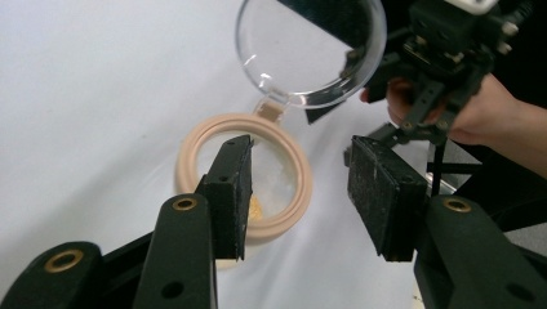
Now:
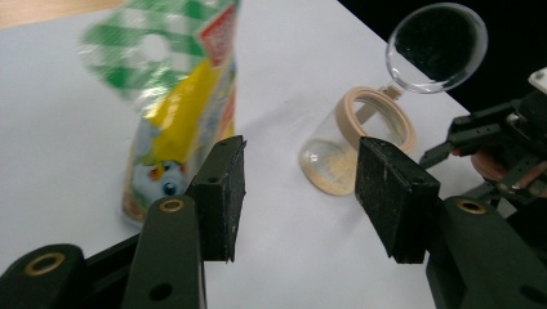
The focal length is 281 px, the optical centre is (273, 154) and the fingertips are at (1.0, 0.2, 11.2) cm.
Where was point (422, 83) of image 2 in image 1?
[306, 88]
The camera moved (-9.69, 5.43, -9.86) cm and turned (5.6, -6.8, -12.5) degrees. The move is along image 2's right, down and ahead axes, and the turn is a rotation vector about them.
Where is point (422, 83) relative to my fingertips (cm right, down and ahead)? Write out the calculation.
In image 1: (306, 88)
Lens distortion: small
Without the rotation = (306, 88) rotated by (-5.6, 6.8, 12.5) degrees = (350, 127)
Parallax in x = 350 − 422 = -72 px
Pixels from centre = 350 − 273 = 77 px
Depth = (focal length × move right − pixels from centre × move ahead) / parallax = (281 × (-9.69) − 77 × (-9.86)) / (-72) = (-2722.89 − (-759.22)) / (-72) = -1963.67 / (-72) = 27.3 cm
Right of the camera = (x − centre x) × depth / focal length = (422 − 273) × 27.3 / 281 = 14.5 cm
Down from the camera = (y − centre y) × depth / focal length = (83 − 154) × 27.3 / 281 = -6.9 cm
From the fingertips = (right, down, depth) − fingertips = (14.5, -6.9, 27.3) − (1.0, 0.2, 11.2) = (13.5, -7.1, 16.1) cm
Between the fingers? no
